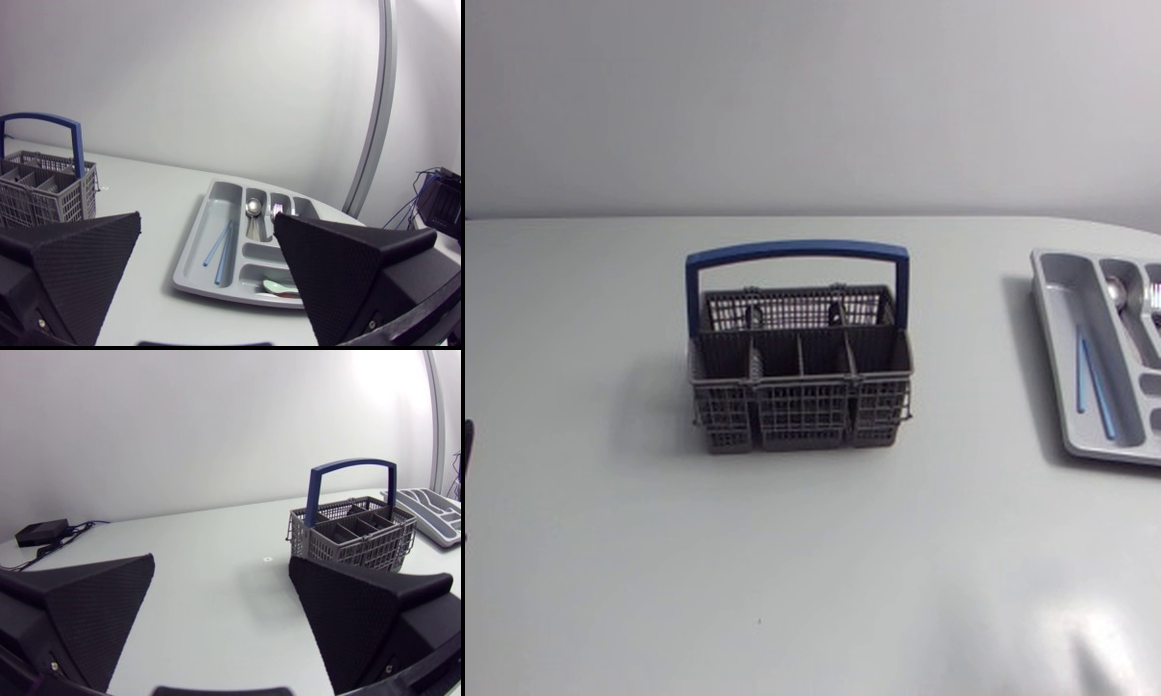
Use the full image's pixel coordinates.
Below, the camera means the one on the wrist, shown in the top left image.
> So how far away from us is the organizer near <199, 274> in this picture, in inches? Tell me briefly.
The organizer near <199, 274> lies at roughly 12.8 inches from the camera.
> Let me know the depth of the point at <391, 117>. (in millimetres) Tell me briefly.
The point at <391, 117> has a depth from the camera of 809 millimetres.
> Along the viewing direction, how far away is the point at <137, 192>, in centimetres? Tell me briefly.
The camera sees the point at <137, 192> at a depth of 53.6 centimetres.
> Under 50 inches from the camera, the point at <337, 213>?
Yep.
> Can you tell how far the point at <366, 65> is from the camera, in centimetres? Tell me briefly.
The z-distance from the camera to the point at <366, 65> is 73.5 centimetres.
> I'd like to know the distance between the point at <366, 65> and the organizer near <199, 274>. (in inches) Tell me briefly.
distance from the point at <366, 65> to the organizer near <199, 274> is roughly 38.9 inches
